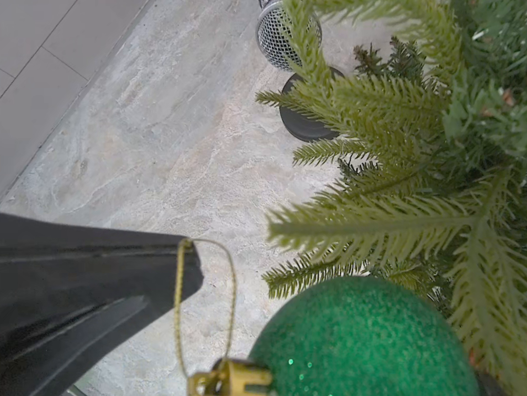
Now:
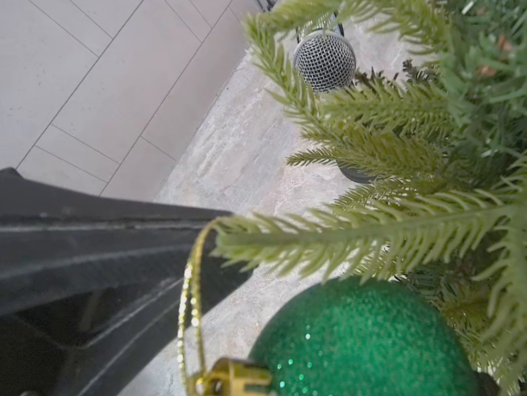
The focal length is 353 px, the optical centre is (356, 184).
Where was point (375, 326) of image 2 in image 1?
moved
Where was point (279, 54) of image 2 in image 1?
moved
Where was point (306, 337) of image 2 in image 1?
moved
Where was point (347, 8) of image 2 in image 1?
moved
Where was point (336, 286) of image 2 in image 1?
on the gripper
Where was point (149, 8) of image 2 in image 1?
out of view
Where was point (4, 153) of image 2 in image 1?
out of view
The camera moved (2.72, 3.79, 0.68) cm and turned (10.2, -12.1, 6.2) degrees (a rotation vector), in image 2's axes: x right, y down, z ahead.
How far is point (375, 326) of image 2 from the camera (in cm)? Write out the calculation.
In image 1: it moved, so can't triangulate
Depth by eye ≈ 7.3 cm
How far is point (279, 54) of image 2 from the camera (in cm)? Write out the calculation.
In image 1: it moved, so can't triangulate
Depth by eye ≈ 12.5 cm
